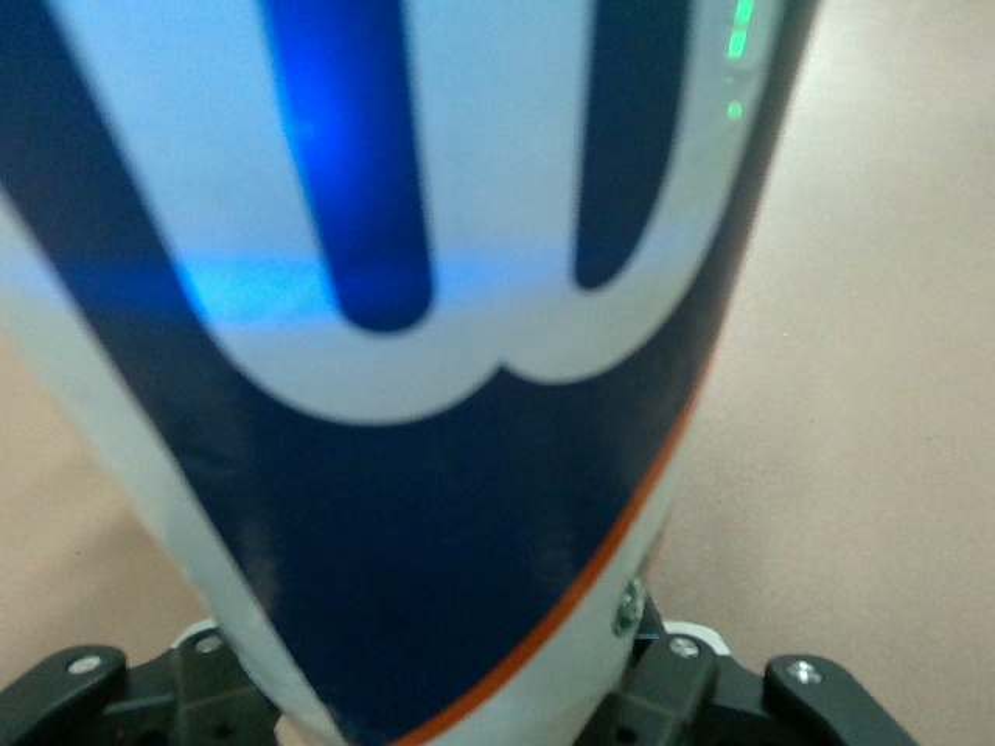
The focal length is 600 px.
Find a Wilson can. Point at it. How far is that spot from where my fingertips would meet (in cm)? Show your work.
Where the fingertips would meet: at (464, 607), depth ≈ 16.4 cm
Wilson can: at (436, 310), depth ≈ 5.2 cm
Forward = object depth - fingertip depth = 5.2 - 16.4 = -11.2 cm
Right of the fingertips ≈ 0.5 cm
Down from the fingertips ≈ -6.8 cm
Straight-line distance = sqrt(forward^2 + right^2 + down^2) = sqrt((-11.2)^2 + 0.5^2 + (-6.8)^2) = 13.1 cm
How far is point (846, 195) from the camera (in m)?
0.40
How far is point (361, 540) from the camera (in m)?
0.06
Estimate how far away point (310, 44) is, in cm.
4.1
